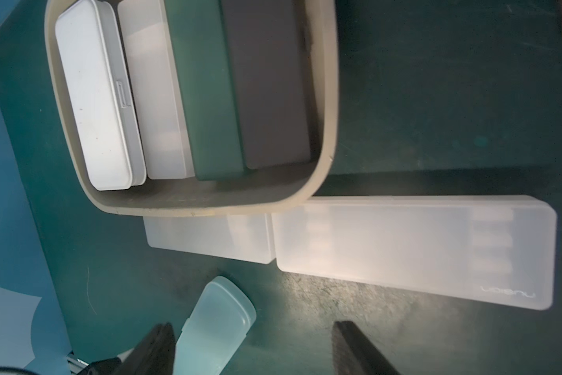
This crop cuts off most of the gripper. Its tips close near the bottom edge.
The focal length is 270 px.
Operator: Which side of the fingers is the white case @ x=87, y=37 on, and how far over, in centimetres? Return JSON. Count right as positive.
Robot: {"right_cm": -17.9}
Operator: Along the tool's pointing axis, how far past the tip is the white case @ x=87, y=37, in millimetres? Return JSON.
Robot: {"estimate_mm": 268}
